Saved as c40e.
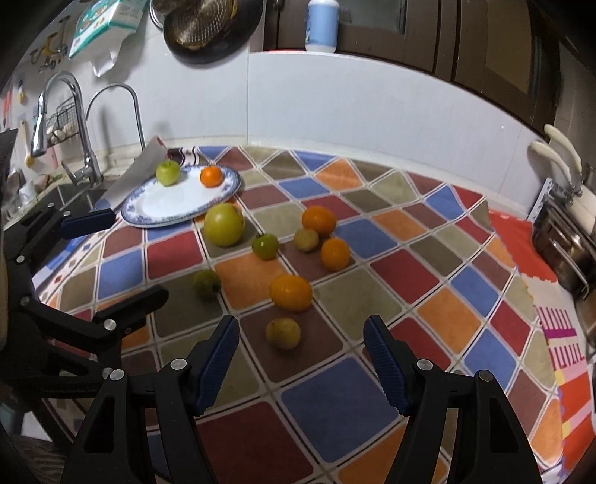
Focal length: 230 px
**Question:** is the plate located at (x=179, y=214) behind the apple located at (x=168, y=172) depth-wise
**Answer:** No.

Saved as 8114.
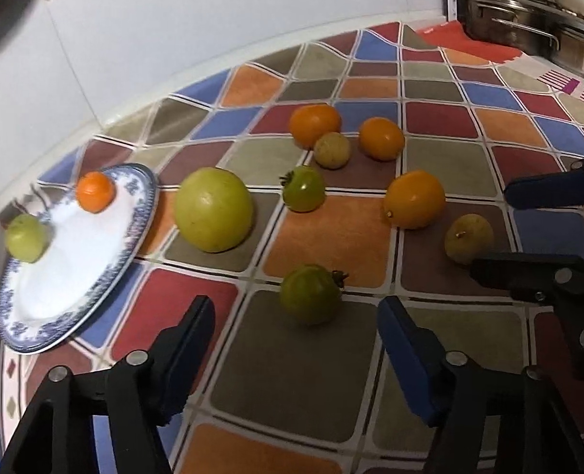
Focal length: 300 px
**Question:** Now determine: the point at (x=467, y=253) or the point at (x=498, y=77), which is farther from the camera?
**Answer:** The point at (x=498, y=77).

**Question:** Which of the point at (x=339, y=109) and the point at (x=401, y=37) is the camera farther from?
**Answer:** The point at (x=401, y=37).

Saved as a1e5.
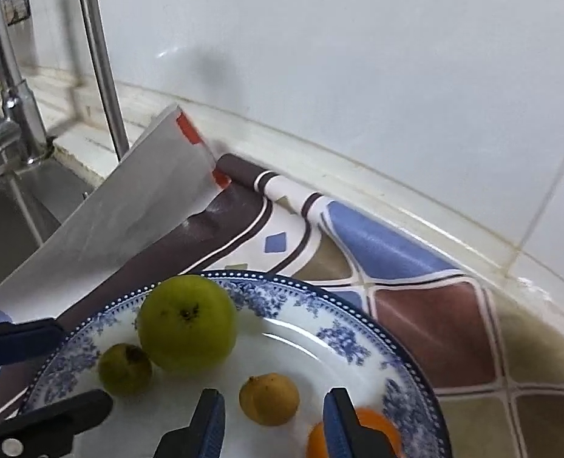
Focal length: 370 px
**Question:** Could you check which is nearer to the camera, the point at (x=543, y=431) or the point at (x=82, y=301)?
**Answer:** The point at (x=543, y=431).

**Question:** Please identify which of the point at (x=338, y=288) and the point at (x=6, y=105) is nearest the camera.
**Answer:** The point at (x=338, y=288).

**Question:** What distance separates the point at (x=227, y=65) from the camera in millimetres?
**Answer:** 252 mm.

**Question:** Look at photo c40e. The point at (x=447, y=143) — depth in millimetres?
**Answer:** 350 mm.

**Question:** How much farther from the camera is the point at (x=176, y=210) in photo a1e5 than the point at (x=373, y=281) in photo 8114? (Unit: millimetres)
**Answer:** 110 mm.

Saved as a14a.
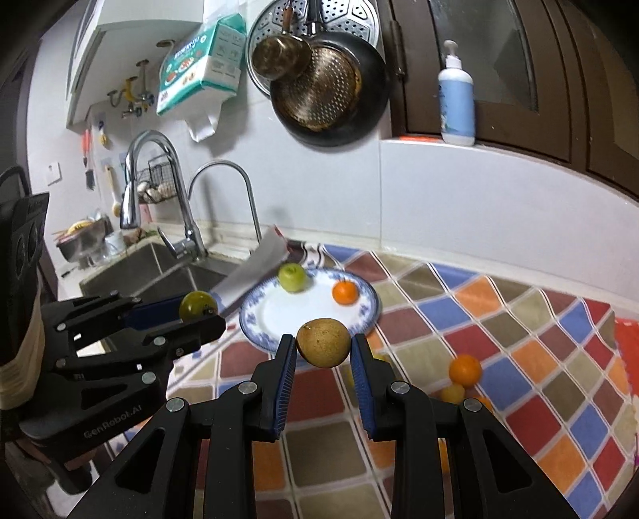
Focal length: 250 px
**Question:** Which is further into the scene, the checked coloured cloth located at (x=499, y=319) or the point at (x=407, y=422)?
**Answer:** The checked coloured cloth located at (x=499, y=319).

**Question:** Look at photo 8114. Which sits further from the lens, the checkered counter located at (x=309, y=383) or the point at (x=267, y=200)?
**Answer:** The point at (x=267, y=200).

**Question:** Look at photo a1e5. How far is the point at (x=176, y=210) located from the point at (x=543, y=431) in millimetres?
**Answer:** 277 mm.

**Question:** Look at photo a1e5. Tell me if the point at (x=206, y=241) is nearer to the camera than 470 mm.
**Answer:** Yes.

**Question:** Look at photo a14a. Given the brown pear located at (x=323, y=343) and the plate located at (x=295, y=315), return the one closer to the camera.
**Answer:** The brown pear.

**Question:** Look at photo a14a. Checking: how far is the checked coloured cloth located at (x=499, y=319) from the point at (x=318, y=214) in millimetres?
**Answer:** 398 mm.

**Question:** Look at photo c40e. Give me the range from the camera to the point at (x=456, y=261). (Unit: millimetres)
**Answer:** 271 mm.

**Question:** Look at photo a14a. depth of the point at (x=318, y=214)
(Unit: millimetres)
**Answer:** 501 mm.

